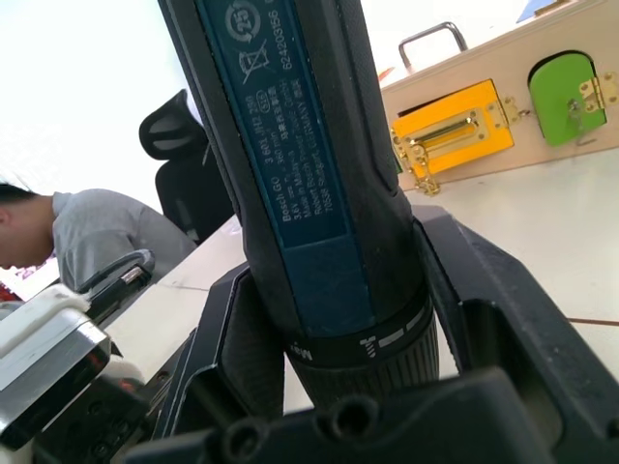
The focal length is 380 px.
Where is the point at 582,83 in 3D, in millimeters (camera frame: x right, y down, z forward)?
(185, -99, 255)

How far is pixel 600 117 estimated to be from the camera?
0.263 m

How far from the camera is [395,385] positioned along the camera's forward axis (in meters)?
0.080

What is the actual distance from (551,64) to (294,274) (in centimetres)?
27.6

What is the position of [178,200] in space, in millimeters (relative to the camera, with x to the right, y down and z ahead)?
(-348, -74, 993)

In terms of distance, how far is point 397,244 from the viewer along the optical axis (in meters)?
0.071

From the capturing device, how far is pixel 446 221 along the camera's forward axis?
7.5 cm

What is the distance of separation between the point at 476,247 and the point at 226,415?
1.98 inches

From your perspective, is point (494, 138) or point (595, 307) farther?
point (494, 138)

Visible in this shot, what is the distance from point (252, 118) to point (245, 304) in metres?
0.035

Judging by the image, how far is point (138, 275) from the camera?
0.152 meters

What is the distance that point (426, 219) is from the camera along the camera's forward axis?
0.077m

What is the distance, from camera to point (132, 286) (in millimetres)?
149

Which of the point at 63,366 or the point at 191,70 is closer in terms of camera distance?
the point at 191,70

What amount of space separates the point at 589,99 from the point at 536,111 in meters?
0.032

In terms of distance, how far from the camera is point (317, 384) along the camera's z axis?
0.081 metres

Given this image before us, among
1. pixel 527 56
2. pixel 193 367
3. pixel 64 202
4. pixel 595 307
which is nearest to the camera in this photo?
pixel 193 367

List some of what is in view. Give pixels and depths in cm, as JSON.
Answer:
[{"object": "person", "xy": [58, 227], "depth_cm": 84.4}]
